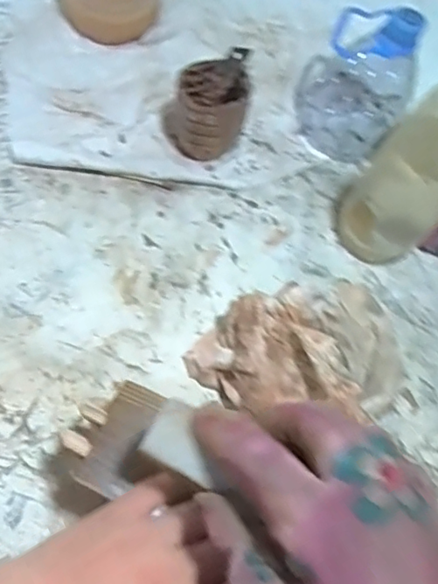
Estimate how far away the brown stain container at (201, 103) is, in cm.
52.5
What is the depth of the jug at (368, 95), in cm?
52.4
